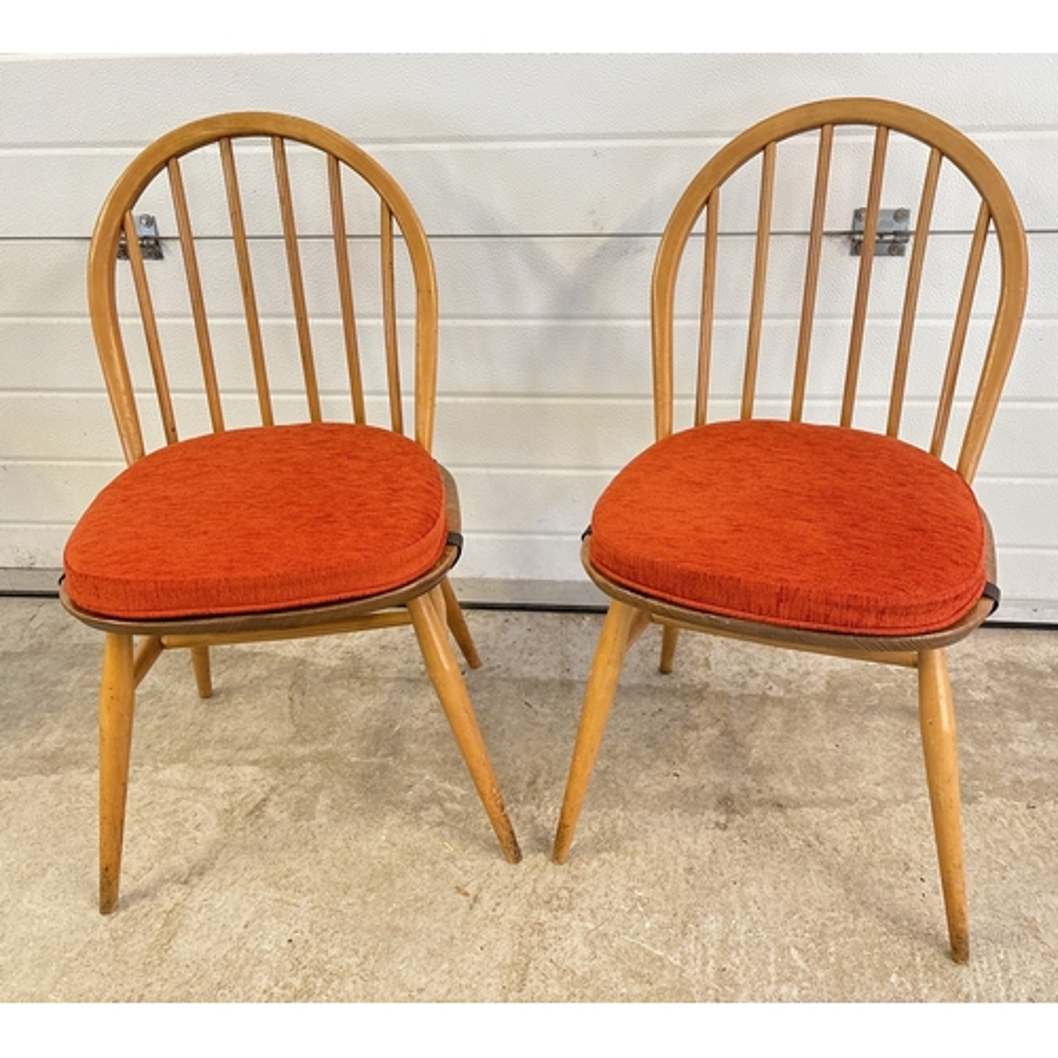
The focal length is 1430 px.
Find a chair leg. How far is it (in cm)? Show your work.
Location: (944, 792)
Opposite edges: (929, 650), (961, 961)
Size in the image = sqrt((961 - 929)^2 + (961 - 650)^2) = 313 px
Real size: about 29.9 cm
Depth = focal length * real size / size in the image = 1430 * 29.9 / 313 = 136.6 cm
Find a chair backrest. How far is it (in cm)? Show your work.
Location: (838, 295)
Opposite edges: (652, 290), (1025, 269)
Size in the image = sqrt((1025 - 652)^2 + (290 - 269)^2) = 374 px
Real size: about 42.6 cm
Depth = focal length * real size / size in the image = 1430 * 42.6 / 374 = 162.9 cm
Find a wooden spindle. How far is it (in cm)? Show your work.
Location: (864, 276)
Opposite edges: (845, 424), (883, 128)
Size in the image = sqrt((883 - 845)^2 + (424 - 128)^2) = 298 px
Real size: about 32.1 cm
Depth = focal length * real size / size in the image = 1430 * 32.1 / 298 = 154.0 cm
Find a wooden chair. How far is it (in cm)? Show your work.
Location: (796, 405)
Opposite edges: (872, 100), (955, 957)
Size in the image = sqrt((955 - 872)^2 + (957 - 100)^2) = 861 px
Real size: about 89.8 cm
Depth = focal length * real size / size in the image = 1430 * 89.8 / 861 = 149.1 cm
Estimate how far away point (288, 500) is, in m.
1.425
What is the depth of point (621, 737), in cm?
172.0
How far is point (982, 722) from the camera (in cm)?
172.3
